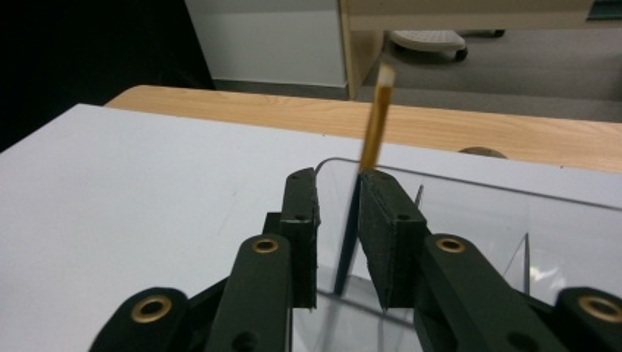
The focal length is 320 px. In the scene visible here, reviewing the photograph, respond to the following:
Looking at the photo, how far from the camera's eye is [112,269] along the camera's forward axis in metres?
0.243

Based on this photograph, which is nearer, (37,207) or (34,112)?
(37,207)

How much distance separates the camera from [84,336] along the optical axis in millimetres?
207

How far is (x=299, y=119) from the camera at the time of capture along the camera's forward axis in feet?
1.274

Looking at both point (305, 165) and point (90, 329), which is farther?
point (305, 165)

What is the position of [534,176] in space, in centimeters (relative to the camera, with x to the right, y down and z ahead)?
(17.1, 0.1, 24.1)

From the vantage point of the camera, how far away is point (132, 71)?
4.317 ft

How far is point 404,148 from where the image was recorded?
28.9 centimetres

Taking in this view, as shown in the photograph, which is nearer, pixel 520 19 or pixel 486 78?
pixel 520 19

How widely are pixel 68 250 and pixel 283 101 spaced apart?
282 mm

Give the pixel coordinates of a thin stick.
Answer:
(374, 125)

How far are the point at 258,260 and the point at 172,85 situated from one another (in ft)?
5.222

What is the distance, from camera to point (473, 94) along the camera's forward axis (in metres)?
1.389

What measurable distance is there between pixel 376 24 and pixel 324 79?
1.110 feet

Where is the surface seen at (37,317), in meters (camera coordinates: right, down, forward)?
(-0.192, 0.100, 0.223)

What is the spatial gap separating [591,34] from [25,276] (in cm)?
226.4

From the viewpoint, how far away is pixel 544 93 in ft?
4.311

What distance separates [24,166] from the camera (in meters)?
0.375
